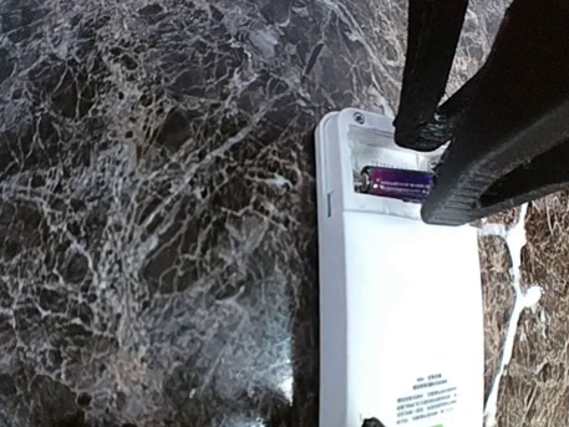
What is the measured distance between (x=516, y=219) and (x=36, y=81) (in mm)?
191

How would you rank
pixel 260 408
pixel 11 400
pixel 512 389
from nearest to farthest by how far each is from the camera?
pixel 11 400, pixel 260 408, pixel 512 389

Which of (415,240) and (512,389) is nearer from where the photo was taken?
(415,240)

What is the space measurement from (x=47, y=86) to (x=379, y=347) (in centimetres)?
11.6

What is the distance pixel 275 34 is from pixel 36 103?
8.3 cm

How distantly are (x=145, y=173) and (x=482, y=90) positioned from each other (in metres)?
0.09

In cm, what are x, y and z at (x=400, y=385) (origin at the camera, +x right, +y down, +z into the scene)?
(3.2, 4.6, 10.7)

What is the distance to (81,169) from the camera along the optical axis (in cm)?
10.3

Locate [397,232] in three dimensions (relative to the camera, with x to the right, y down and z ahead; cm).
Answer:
(3.2, 0.5, 11.9)

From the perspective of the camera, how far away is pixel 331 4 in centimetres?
15.7

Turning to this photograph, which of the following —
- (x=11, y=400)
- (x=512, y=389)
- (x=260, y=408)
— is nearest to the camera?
(x=11, y=400)

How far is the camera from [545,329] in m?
0.17

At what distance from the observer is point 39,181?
9.8cm

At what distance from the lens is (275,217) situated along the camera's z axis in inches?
4.86

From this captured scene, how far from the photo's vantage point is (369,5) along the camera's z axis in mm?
167

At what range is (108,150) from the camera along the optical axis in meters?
0.11

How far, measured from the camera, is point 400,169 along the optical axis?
12.9 cm

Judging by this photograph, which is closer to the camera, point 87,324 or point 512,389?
point 87,324

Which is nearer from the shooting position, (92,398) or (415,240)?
(92,398)

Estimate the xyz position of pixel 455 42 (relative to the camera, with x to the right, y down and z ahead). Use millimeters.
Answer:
(42, -41, 92)

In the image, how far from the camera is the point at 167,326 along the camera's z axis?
0.10 m

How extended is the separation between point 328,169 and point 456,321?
6.1cm

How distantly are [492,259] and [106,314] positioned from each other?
143mm
